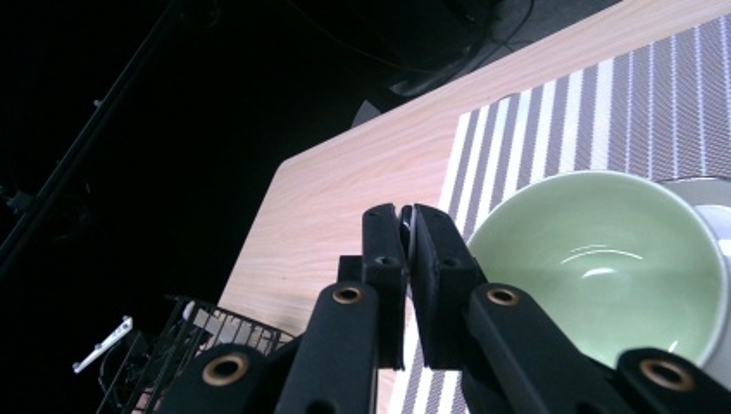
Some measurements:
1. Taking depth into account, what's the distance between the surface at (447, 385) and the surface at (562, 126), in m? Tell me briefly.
roughly 0.224 meters
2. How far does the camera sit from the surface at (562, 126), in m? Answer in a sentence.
That's 0.305 meters.
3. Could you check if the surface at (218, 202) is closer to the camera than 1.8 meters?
Yes.
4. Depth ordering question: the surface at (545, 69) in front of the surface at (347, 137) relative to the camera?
Yes.
